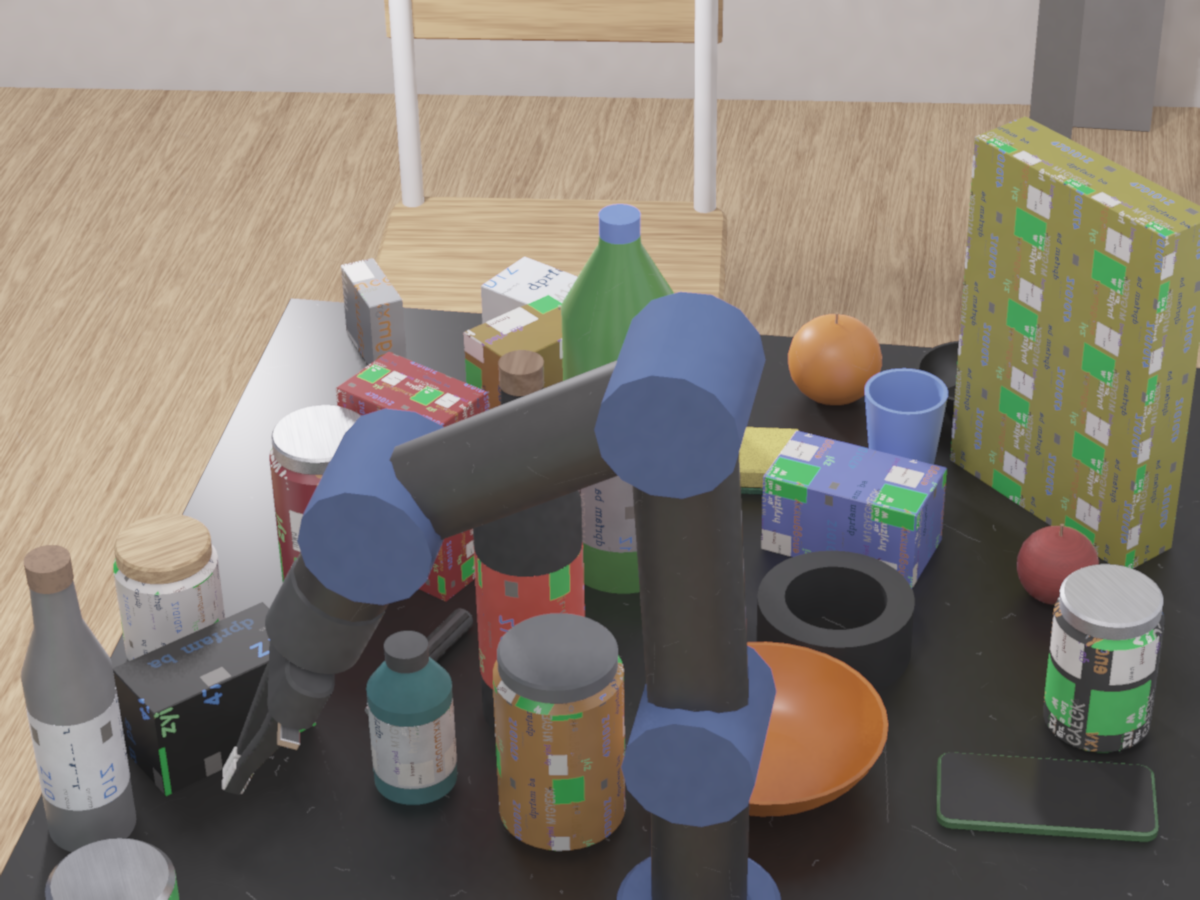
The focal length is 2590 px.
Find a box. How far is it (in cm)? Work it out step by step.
Pixel: (853, 503)
Edge pixels: (763, 486), (941, 531)
Span in the image = √((941 - 763)² + (531 - 486)²) = 184 px
Physical span ≈ 14.5 cm
Distance from the camera = focal length · physical span / span in the image = 2590 · 14.5 / 184 = 204.1 cm
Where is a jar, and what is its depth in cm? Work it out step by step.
Pixel: (1104, 658)
Edge pixels: (1090, 750), (1116, 565)
Span in the image = √((1116 - 1090)² + (750 - 565)²) = 187 px
Physical span ≈ 13.3 cm
Distance from the camera = focal length · physical span / span in the image = 2590 · 13.3 / 187 = 184.2 cm
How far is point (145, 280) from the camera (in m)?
4.120
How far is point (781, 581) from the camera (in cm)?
193.7
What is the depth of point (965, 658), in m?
1.935
